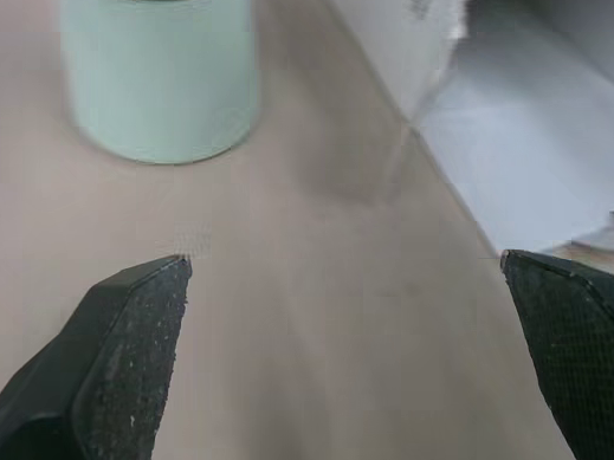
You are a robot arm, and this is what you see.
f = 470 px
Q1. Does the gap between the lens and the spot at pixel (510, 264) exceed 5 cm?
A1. Yes

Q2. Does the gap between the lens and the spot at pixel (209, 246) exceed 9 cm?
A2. Yes

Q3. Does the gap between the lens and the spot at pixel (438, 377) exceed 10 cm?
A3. Yes

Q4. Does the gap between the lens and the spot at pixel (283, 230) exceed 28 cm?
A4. No

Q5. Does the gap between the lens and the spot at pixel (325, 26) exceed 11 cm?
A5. Yes

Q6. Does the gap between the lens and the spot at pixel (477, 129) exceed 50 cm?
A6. No

